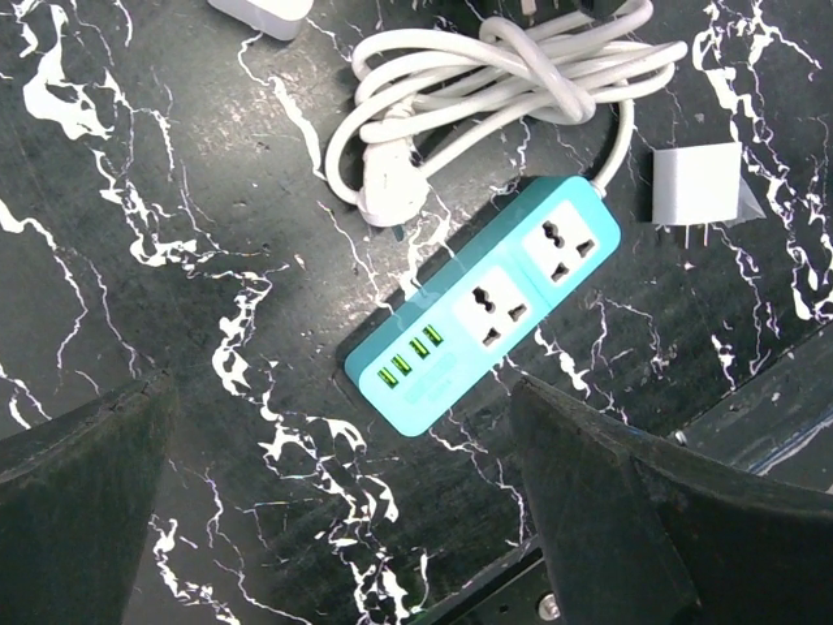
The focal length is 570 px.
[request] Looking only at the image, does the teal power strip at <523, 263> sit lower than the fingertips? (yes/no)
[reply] no
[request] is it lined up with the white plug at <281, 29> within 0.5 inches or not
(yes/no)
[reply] no
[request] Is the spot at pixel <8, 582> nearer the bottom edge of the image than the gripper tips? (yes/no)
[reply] yes
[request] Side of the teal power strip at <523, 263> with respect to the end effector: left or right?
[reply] right
